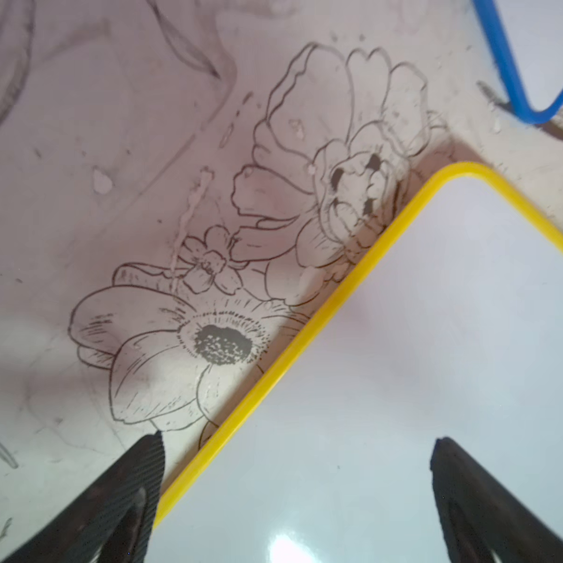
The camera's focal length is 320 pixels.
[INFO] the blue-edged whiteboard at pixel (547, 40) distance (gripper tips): 20.5 centimeters
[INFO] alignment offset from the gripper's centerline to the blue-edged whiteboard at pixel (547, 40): 12.0 centimeters to the right / 11.4 centimeters up
